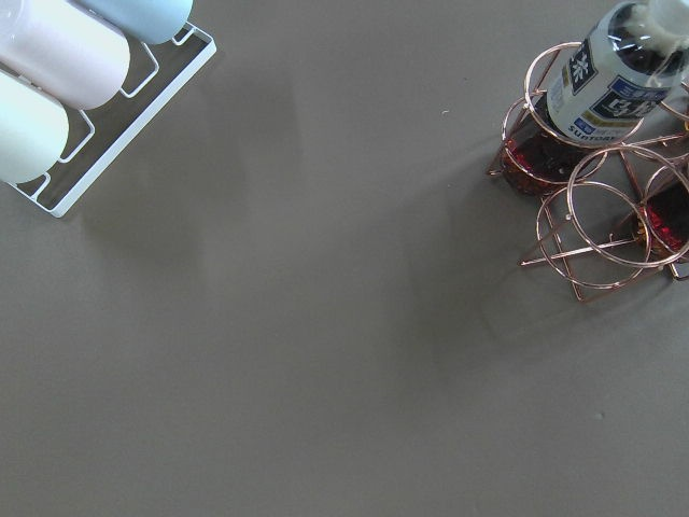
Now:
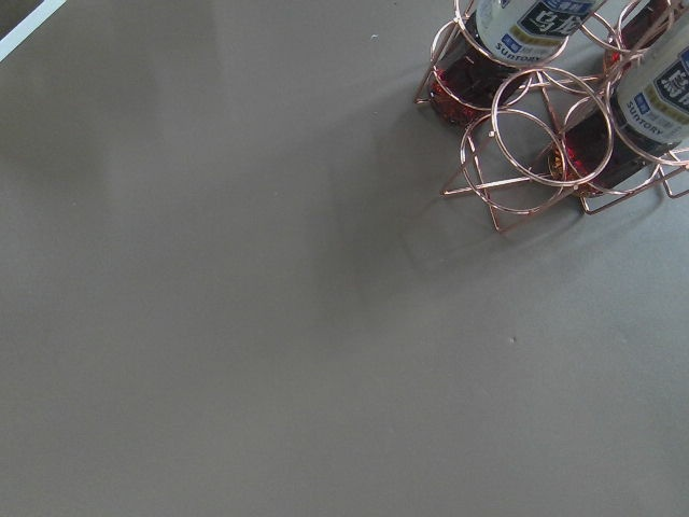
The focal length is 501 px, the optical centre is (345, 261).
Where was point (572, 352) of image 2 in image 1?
[667, 429]
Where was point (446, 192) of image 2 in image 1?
[523, 262]
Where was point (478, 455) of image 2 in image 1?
out of view
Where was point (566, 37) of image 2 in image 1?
[642, 118]
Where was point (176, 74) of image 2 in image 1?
[262, 161]
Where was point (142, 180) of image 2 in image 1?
[233, 261]
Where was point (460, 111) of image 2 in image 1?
[534, 183]
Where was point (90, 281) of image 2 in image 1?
[189, 356]
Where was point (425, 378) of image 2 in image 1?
[508, 455]
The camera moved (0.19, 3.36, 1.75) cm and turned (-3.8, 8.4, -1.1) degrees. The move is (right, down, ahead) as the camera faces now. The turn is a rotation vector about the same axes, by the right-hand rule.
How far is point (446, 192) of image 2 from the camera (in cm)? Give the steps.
In image 1: (523, 262)
Lens distortion: small
With the camera's turn undone = (523, 262) rotated by (3.8, -8.4, 1.1) degrees = (444, 232)
Parallax in y = 232 - 192 = 40 px
Pixels from centre = 232 - 261 = -29 px
Depth = (focal length * move down - pixels from centre * move ahead) / parallax = (501 * 3.36 - (-29) * 1.75) / 40 = (1683.36 - (-50.75)) / 40 = 1734.11 / 40 = 43.4 cm
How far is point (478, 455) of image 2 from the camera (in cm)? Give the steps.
In image 1: out of view, so can't triangulate
Estimated depth ≈ 38.8 cm
